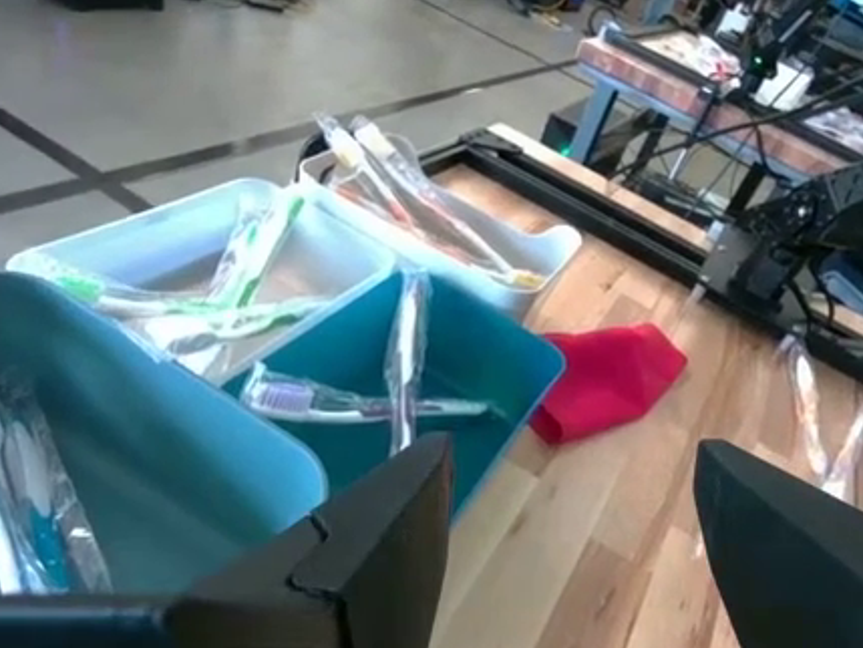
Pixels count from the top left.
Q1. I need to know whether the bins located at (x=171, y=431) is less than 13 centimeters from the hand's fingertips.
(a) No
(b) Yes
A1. a

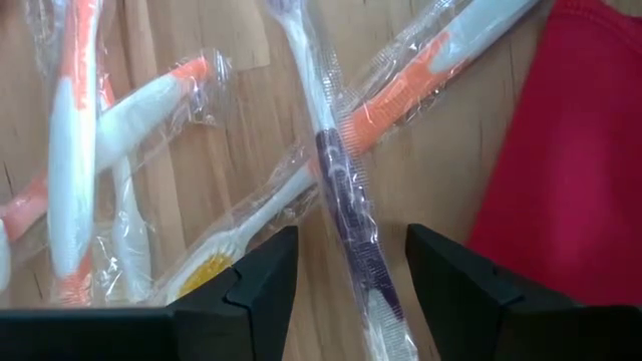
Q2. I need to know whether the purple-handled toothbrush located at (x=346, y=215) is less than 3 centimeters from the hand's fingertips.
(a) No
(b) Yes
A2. b

